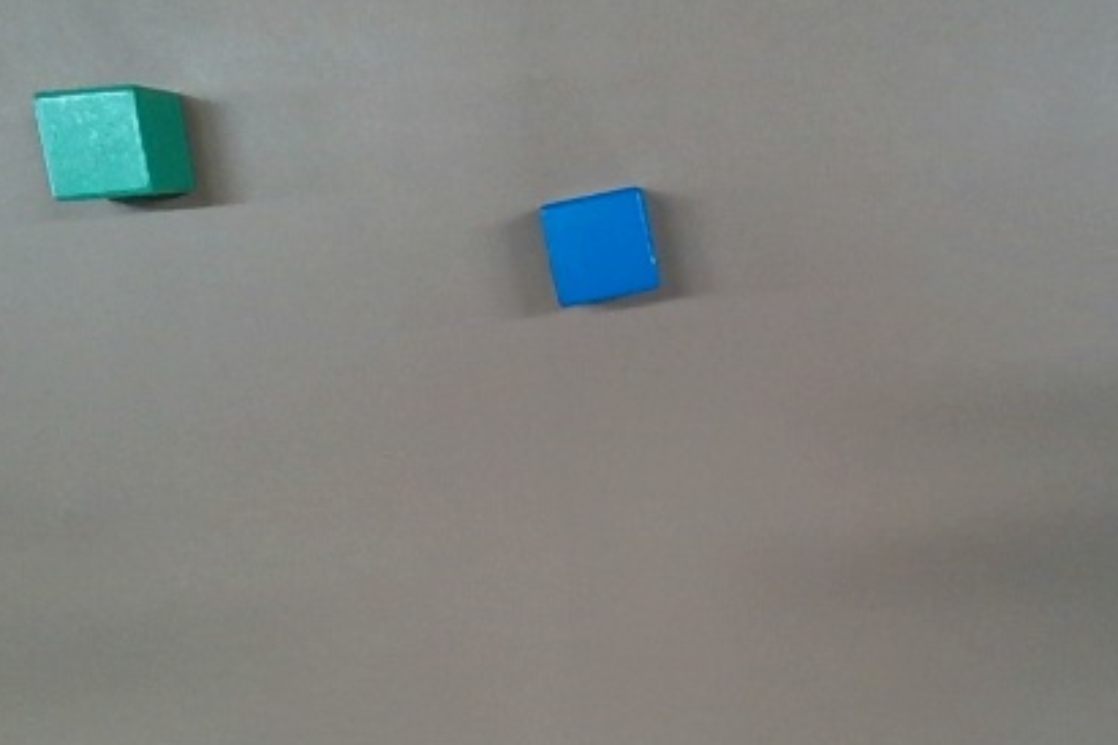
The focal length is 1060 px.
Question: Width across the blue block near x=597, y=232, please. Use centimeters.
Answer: 4.8 centimetres

